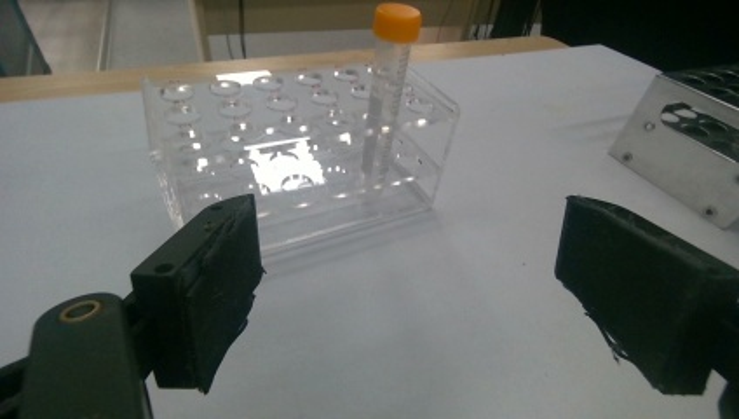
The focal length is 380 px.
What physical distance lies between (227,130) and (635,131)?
315 mm

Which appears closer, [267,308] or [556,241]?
[267,308]

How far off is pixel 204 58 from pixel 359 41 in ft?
3.186

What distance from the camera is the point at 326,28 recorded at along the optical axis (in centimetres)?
152.6

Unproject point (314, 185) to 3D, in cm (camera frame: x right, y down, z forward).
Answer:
(-2.9, -1.3, 20.4)

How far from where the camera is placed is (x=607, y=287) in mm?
82

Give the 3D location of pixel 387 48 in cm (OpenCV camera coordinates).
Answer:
(0.8, -7.3, 17.0)

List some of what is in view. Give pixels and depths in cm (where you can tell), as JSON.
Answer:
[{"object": "clear rack", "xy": [288, 175]}, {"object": "metal rack", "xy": [689, 147], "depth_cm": 27.7}]

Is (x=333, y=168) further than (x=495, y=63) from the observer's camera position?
No

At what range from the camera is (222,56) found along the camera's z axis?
1.434m

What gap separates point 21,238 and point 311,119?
0.174 metres

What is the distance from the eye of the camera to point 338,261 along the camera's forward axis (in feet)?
0.707

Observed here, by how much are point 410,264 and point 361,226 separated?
0.040 metres

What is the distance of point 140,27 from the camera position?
2.255m

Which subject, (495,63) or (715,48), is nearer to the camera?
(495,63)

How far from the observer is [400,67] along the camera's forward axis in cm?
17.9

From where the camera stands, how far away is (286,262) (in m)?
0.210

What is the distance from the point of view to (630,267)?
0.076 metres
